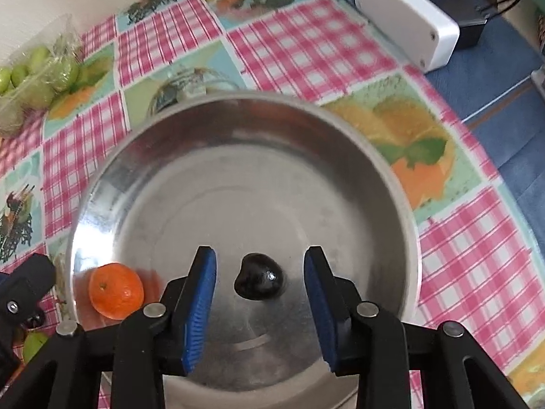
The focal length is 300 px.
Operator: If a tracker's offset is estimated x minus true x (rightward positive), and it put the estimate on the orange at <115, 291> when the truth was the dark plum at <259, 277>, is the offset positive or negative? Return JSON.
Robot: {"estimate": "negative"}
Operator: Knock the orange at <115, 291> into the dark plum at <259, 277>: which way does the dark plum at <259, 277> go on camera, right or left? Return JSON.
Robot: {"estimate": "right"}
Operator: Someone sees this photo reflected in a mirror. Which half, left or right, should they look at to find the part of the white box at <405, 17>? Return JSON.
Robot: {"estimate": "left"}
